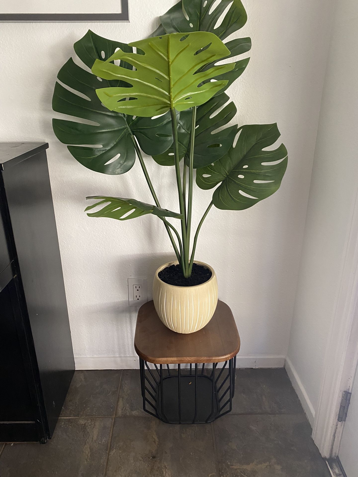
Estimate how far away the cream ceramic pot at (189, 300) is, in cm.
113.0
